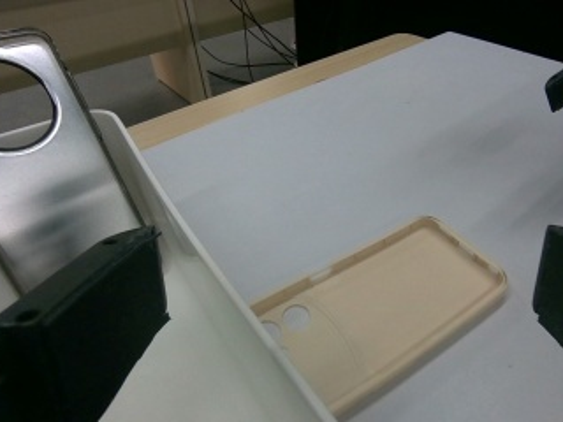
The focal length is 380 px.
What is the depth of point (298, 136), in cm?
40.1
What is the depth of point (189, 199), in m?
0.329
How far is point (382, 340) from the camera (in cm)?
22.8
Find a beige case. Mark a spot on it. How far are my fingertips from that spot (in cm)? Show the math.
Where the fingertips would meet: at (350, 236), depth ≈ 11.4 cm
Beige case: at (356, 320), depth ≈ 23.8 cm
Forward = object depth - fingertip depth = 23.8 - 11.4 = 12.4 cm
Right of the fingertips ≈ 1.4 cm
Down from the fingertips ≈ 6.1 cm
Distance = sqrt(forward^2 + right^2 + down^2) = sqrt(12.4^2 + 1.4^2 + 6.1^2) = 13.9 cm
